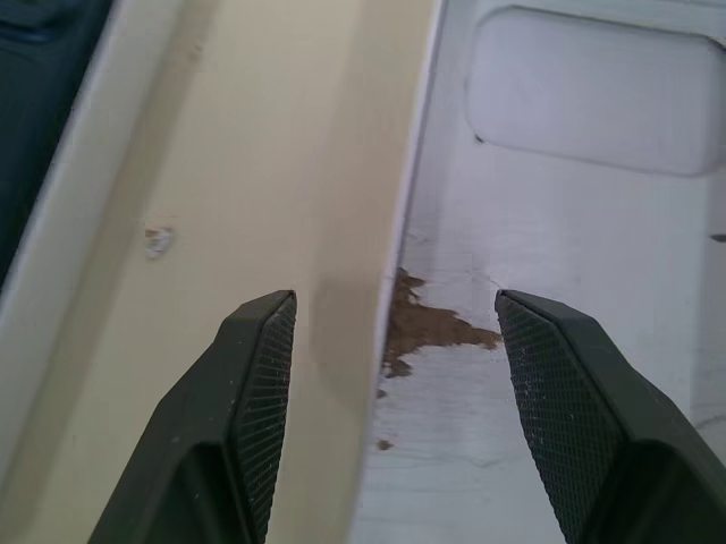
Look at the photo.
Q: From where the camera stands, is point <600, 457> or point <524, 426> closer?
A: point <600, 457>
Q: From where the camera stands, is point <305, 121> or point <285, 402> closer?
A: point <285, 402>
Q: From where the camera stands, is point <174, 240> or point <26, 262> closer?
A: point <26, 262>
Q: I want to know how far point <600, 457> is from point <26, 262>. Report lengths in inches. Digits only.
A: 5.0
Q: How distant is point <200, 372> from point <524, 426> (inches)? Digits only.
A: 2.5
